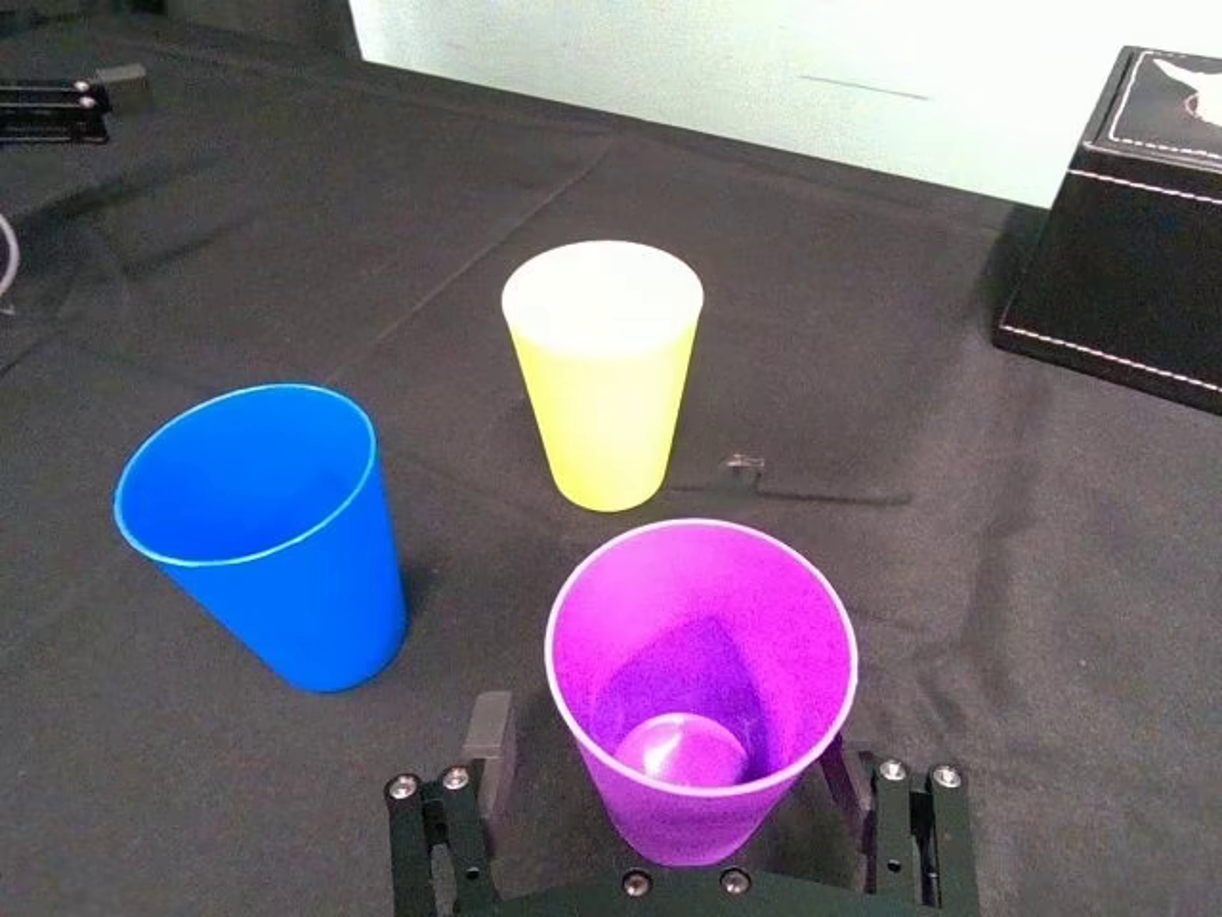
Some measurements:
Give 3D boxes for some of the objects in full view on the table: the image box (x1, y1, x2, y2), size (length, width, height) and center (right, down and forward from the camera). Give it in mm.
1. blue cup: [115, 384, 409, 692]; [63, 61, 83]; [-91, 30, 221] mm

